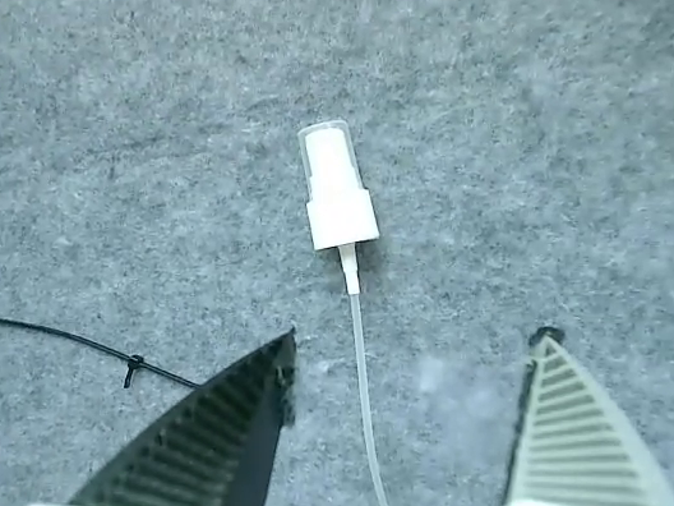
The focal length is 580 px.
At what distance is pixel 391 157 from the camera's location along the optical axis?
0.665ft

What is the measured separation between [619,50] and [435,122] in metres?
0.06

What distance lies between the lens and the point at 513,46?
0.19m

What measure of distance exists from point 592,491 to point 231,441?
0.06 metres

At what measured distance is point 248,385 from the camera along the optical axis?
11.6 cm

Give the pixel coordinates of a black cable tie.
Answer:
(134, 362)

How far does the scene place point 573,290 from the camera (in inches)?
7.72

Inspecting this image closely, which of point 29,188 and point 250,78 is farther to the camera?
point 29,188

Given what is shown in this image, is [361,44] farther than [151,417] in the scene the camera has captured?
No

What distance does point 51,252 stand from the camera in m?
0.23

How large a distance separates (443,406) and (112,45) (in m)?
0.18

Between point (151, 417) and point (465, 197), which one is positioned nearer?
point (465, 197)

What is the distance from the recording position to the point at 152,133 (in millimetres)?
219

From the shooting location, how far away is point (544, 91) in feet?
0.63

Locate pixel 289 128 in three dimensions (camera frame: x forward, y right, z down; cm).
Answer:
(20.9, -1.7, -4.5)

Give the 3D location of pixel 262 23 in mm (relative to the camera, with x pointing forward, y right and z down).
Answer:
(207, -27, -82)

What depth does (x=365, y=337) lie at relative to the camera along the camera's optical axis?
211mm

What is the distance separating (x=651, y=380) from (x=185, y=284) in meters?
0.17
